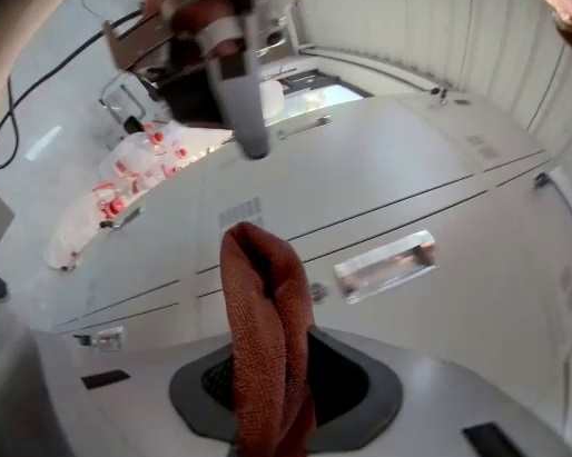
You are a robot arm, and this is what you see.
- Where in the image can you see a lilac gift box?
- I can't answer that: there isn't a lilac gift box in the photo.
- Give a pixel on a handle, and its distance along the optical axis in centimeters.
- x=382, y=265, 15.2 cm
